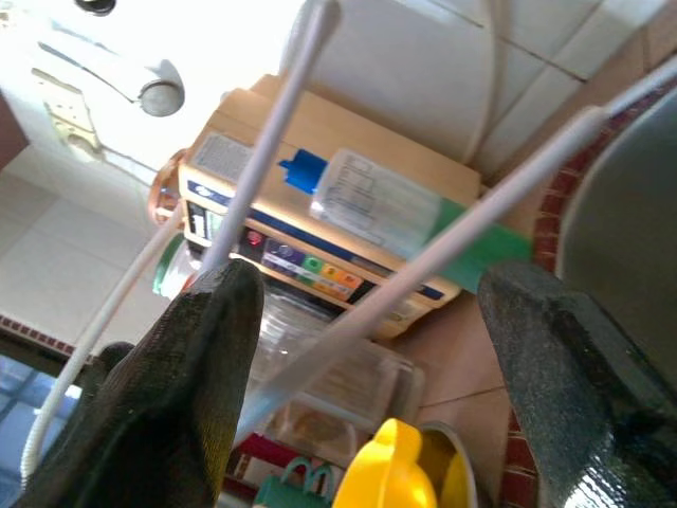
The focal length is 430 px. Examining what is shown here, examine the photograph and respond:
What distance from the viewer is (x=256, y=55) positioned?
1.532 ft

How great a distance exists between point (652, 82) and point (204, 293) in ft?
1.054

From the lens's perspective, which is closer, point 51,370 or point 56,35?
point 56,35

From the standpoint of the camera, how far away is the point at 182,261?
63.7 cm

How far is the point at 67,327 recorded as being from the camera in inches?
34.03

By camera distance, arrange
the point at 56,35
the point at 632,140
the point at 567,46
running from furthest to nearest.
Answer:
the point at 56,35
the point at 567,46
the point at 632,140

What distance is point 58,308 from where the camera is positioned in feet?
2.864

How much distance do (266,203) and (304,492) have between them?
29.7 centimetres

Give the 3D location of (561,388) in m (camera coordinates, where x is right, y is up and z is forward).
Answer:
(0.037, -0.023, 0.069)

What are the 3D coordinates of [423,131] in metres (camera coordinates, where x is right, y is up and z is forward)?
(0.092, 0.127, 0.464)

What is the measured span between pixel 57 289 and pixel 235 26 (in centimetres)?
72.7

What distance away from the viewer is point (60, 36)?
0.540 meters

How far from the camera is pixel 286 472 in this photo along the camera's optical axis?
43.0cm

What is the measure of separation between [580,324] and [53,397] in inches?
19.42

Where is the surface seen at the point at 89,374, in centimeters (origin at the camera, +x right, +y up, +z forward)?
(-7.3, -3.7, 12.2)

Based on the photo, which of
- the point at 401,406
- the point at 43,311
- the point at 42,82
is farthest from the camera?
the point at 43,311

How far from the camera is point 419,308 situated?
1.346ft

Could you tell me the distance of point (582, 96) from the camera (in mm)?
357

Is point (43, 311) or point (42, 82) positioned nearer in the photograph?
point (42, 82)

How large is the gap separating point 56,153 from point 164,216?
438 mm

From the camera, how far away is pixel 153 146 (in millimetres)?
675

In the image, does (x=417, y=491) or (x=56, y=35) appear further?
(x=56, y=35)

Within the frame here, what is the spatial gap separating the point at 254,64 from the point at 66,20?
0.254 m
